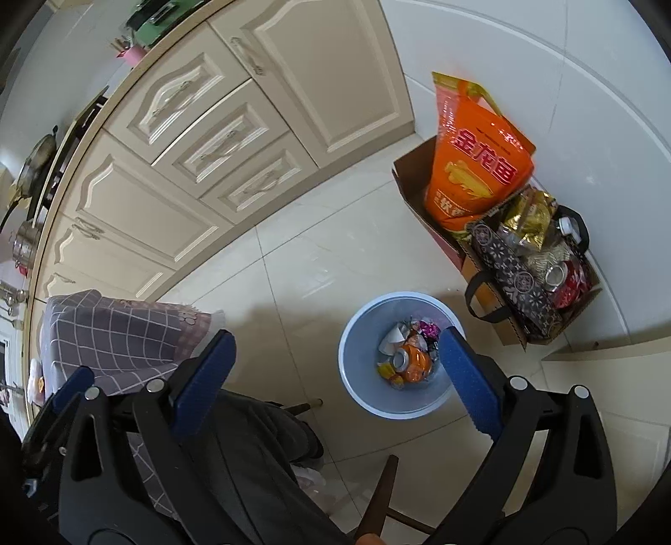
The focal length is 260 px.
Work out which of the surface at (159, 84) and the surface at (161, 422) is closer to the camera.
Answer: The surface at (161, 422)
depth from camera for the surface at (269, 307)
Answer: ~89.1cm
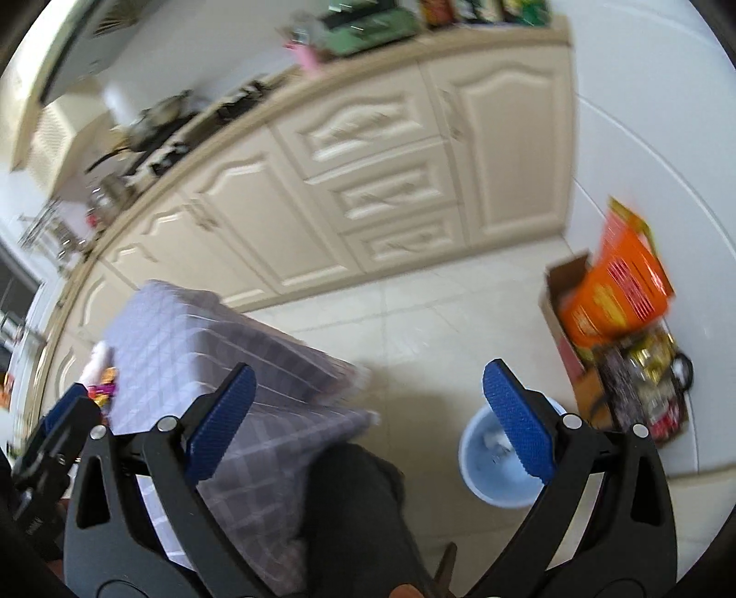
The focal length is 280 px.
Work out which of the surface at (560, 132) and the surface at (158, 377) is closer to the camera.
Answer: The surface at (158, 377)
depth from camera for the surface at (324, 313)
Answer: ~115.5cm
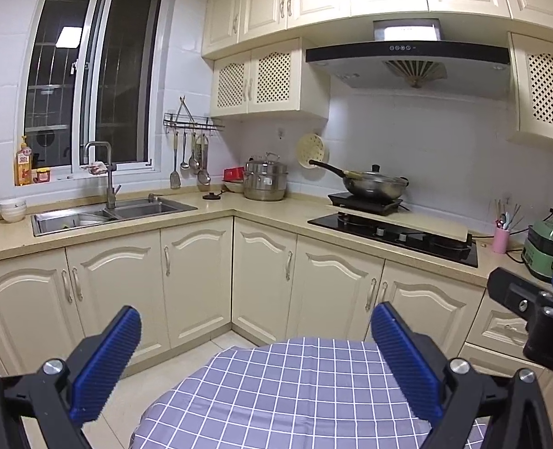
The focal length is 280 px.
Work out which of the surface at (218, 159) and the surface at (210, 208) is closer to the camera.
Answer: The surface at (210, 208)
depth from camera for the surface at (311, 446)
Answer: ~31.3cm
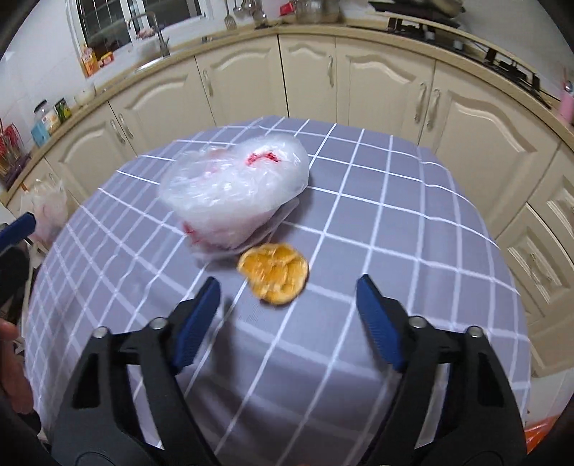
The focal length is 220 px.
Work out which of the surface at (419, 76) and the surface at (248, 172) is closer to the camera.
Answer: The surface at (248, 172)
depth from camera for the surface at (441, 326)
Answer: ~9.6cm
